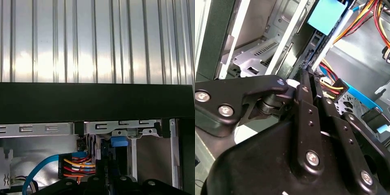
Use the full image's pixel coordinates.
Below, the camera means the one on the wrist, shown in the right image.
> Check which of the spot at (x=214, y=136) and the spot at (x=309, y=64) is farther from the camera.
The spot at (x=309, y=64).
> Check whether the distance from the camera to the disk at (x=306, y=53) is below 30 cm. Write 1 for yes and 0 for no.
1
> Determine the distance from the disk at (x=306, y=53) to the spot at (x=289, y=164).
11.2 cm.
